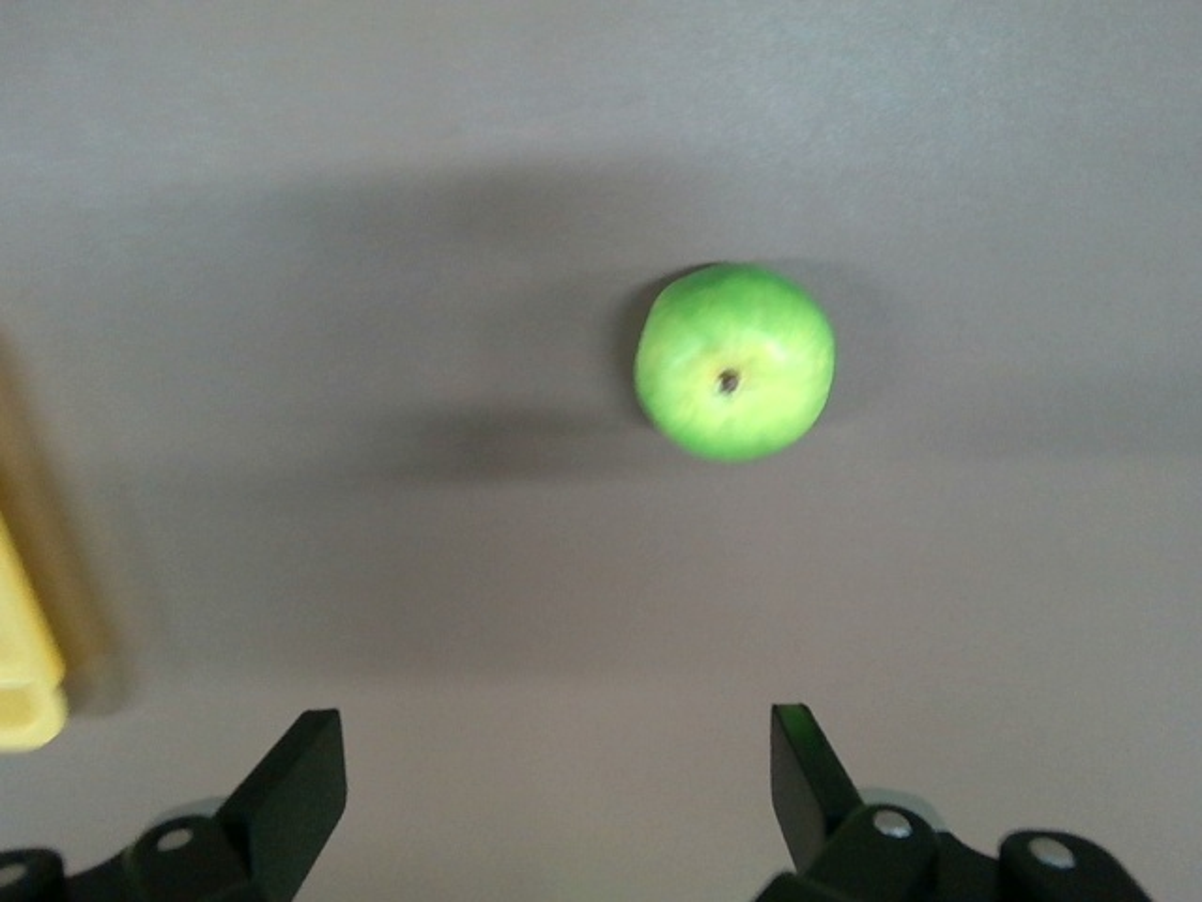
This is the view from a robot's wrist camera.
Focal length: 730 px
how wide the apple at (735, 361) is? Answer in m.
Answer:
0.077
Camera distance of the apple at (735, 361)? Answer in m.
Answer:
0.268
